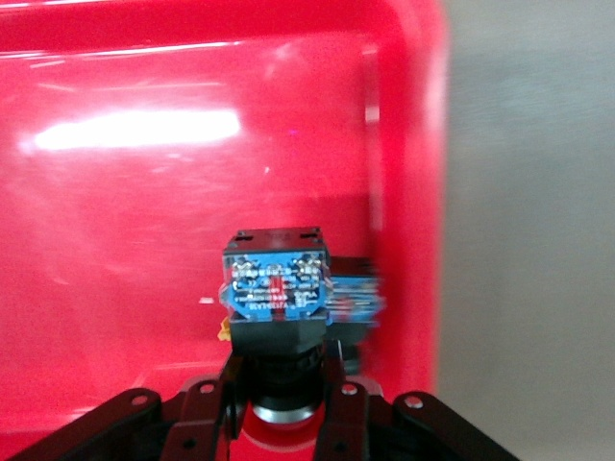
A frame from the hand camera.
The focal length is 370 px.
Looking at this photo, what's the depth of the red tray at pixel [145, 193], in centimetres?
19.3

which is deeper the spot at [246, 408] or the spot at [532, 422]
spot at [532, 422]

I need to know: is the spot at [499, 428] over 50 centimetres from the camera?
no

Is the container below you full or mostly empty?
It is mostly empty.

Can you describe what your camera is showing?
A black gripper is over a red plastic bin, near two dark parts with blue printed faces, with a plain grey surface to the right.

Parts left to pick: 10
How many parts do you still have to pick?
There are 10 parts left to pick.

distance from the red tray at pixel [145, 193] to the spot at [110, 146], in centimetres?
2.8

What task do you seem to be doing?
Picking parts from a bin

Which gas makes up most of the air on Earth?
Nitrogen makes up most of the air on Earth.

